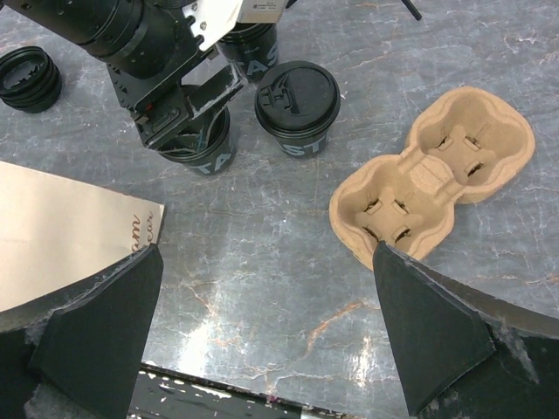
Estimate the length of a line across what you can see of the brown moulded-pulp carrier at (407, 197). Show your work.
True span ≈ 21.6 cm
Endpoints: (350, 249), (509, 106)
Span in pixels = √((509 − 350)² + (249 − 106)²) = 214 px
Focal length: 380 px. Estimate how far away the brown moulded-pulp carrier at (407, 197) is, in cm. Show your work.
Depth = focal length × true span ÷ span in pixels = 380 × 21.6 ÷ 214 = 38.4 cm
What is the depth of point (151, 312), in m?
0.14
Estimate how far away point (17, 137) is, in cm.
56.2
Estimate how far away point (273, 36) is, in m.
0.45
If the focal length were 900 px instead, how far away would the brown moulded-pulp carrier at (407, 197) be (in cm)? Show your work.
Depth = focal length × true span ÷ span in pixels = 900 × 21.6 ÷ 214 = 90.8 cm
